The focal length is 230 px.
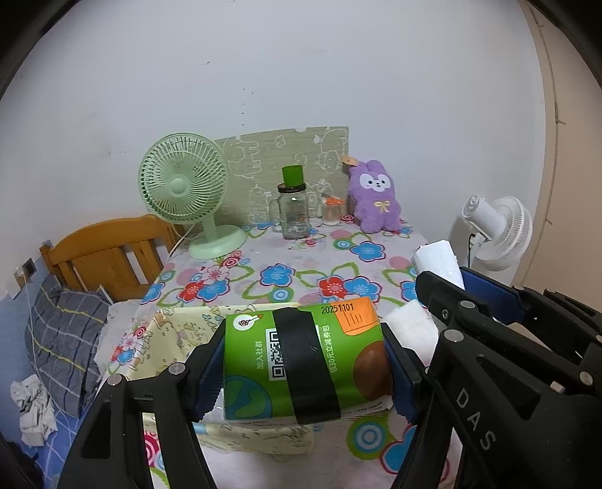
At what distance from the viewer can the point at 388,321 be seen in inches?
10.96

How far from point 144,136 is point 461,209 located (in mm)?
1161

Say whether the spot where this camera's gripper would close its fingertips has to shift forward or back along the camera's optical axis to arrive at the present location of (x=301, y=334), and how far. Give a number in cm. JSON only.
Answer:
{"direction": "back", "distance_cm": 3.3}

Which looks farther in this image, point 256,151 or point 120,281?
point 120,281

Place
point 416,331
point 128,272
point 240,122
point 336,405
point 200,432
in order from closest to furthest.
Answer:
point 336,405 < point 200,432 < point 416,331 < point 240,122 < point 128,272

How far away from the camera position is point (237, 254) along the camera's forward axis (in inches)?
22.33

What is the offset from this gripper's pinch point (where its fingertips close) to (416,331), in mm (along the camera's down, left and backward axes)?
(53, -145, -132)

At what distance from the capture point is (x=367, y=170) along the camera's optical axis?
0.614m

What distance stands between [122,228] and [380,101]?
3.110 ft

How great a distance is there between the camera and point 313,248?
0.559 meters

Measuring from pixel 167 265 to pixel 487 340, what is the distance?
66.3 centimetres

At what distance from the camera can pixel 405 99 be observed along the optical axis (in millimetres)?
532

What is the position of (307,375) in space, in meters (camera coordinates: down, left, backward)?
(0.045, -0.002, -0.086)

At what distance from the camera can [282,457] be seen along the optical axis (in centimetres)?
18.8

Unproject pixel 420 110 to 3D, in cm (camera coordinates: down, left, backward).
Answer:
(-48.3, -37.1, -55.0)

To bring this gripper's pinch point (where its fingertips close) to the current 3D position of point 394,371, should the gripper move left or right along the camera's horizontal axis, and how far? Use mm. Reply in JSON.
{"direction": "right", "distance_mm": 37}

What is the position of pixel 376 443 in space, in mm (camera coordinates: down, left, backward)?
(202, -82, -192)

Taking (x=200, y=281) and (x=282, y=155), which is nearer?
(x=200, y=281)

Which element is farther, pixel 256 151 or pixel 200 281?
pixel 256 151

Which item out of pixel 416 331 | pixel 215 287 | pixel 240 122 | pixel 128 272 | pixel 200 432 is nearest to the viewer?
pixel 200 432

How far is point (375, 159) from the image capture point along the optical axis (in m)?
0.639

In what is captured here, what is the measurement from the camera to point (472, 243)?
0.647m

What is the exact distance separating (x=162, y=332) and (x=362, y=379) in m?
0.273

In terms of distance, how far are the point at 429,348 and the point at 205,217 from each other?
51.5 centimetres

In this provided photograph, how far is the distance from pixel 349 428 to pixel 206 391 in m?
0.221

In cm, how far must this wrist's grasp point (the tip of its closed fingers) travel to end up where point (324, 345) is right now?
3.6

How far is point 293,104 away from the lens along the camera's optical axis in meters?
0.538
